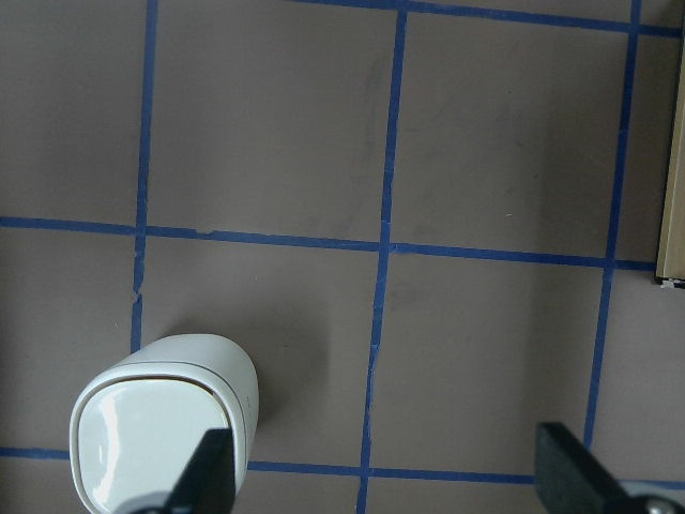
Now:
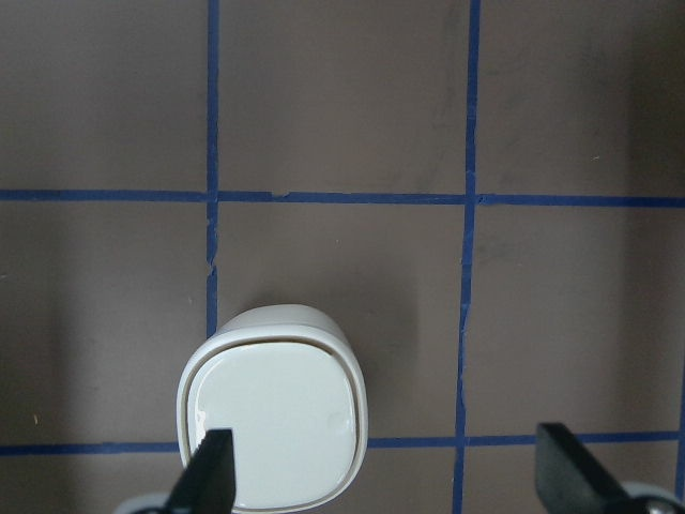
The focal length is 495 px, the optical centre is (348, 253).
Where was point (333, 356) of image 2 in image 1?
[213, 395]
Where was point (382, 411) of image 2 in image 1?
[291, 439]
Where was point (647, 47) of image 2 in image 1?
[564, 111]
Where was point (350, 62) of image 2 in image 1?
[276, 113]
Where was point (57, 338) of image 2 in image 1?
out of view
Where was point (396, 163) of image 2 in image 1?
[315, 209]
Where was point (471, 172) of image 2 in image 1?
[386, 222]
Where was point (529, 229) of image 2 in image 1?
[439, 278]
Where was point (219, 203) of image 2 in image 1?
[147, 238]
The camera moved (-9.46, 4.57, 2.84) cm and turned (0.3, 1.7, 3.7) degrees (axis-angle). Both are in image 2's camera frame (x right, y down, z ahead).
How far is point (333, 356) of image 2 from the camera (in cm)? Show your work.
Match in image 1: (213, 395)
Lens distortion: small
Corrected for the turn = (213, 395) rotated by (-0.3, -1.7, -3.7) degrees = (207, 408)
Parallax in x = 207 - 333 = -126 px
Pixels from centre = 207 - 348 = -141 px
Depth = (focal length * move right - pixels from centre * move ahead) / parallax = (495 * (-9.46) - (-141) * 2.84) / (-126) = (-4682.7 - (-400.44)) / (-126) = -4282.26 / (-126) = 34.0 cm
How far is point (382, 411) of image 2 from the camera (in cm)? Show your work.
Match in image 1: (291, 439)
Lens distortion: small
Corrected for the turn = (291, 439) rotated by (-0.3, -1.7, -3.7) degrees = (288, 446)
Parallax in x = 288 - 382 = -94 px
Pixels from centre = 288 - 348 = -60 px
Depth = (focal length * move right - pixels from centre * move ahead) / parallax = (495 * (-9.46) - (-60) * 2.84) / (-94) = (-4682.7 - (-170.4)) / (-94) = -4512.3 / (-94) = 48.0 cm
